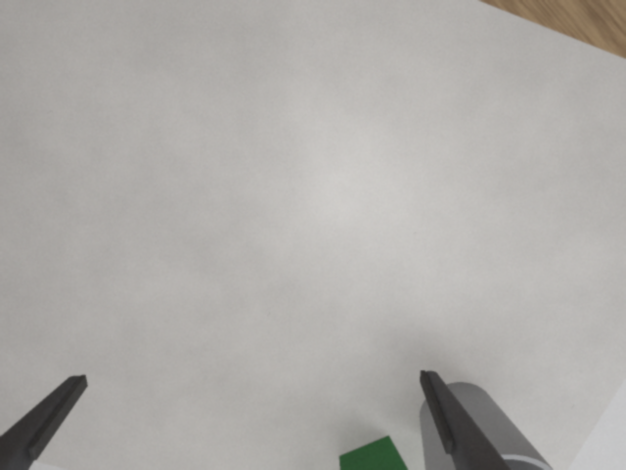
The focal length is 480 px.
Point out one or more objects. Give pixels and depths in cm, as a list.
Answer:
- cup [489,424]: 28.2 cm

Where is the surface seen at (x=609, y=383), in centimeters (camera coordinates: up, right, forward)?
(-10.3, 20.6, 33.5)

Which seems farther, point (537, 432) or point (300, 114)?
point (537, 432)

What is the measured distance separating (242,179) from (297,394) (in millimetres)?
154

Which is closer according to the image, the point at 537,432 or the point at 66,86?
the point at 66,86

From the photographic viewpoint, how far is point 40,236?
29.8cm

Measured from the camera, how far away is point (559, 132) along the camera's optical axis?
0.281 m

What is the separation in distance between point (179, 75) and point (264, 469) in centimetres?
27.8

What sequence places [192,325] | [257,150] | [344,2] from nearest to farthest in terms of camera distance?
[344,2] < [257,150] < [192,325]

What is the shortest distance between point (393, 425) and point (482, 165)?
191mm

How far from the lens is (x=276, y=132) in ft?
0.917

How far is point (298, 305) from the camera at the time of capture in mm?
314

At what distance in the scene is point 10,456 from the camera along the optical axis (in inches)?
4.26

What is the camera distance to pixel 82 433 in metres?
0.344

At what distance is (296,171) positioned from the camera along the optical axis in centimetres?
28.7

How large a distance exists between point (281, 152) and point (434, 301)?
0.451 feet

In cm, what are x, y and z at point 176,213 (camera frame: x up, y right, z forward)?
(1.3, -8.3, 29.4)

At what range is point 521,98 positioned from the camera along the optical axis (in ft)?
0.901
